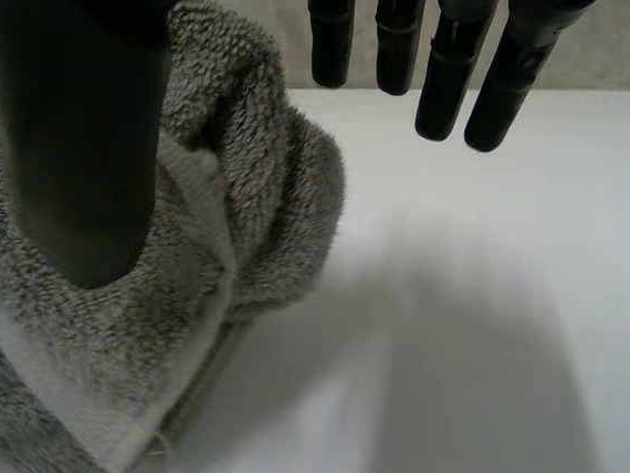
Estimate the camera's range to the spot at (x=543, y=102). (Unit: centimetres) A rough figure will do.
57 centimetres
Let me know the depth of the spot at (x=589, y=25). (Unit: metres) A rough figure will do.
0.58 metres
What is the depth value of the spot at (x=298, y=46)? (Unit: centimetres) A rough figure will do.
70 centimetres
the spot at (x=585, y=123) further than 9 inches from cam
Yes
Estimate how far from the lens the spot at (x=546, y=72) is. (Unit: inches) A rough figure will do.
24 inches
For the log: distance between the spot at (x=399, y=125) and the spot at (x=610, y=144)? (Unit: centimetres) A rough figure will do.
21 centimetres
